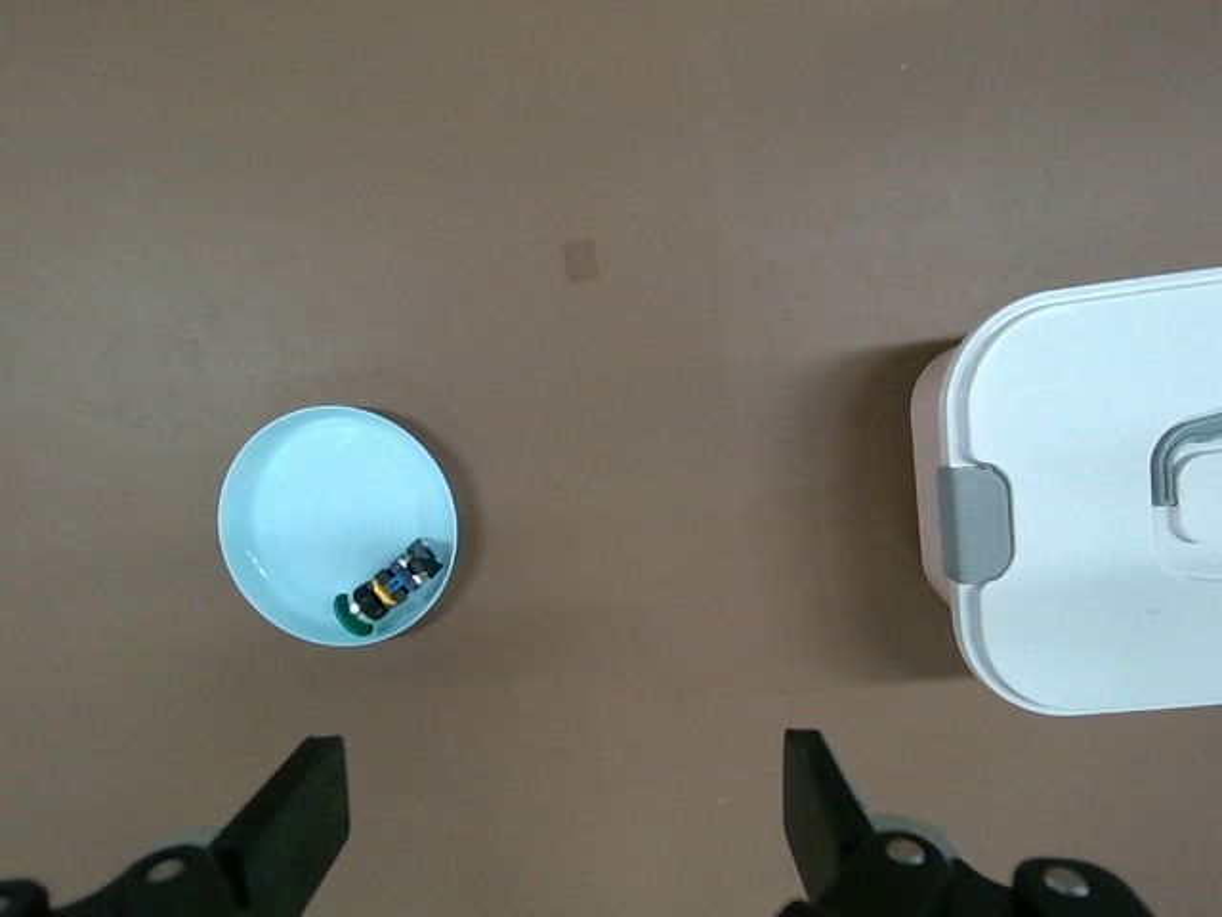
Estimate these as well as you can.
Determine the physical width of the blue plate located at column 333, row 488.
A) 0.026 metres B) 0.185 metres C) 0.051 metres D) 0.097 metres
B

